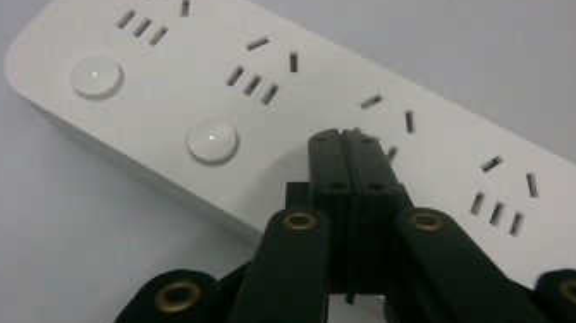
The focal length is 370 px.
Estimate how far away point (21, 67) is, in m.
0.114
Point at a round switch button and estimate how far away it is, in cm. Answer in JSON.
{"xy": [97, 78], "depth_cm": 11.3}
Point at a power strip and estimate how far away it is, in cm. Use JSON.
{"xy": [188, 83], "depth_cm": 11.7}
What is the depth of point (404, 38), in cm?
16.8
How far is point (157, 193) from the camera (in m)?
0.136
